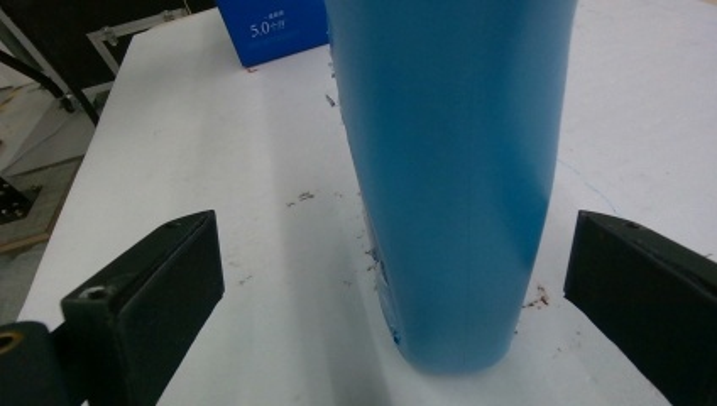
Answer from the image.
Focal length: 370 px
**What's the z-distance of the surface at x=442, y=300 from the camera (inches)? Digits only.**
3.8

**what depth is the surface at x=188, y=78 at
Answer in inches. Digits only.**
14.1

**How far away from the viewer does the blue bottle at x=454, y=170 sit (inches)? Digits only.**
2.8

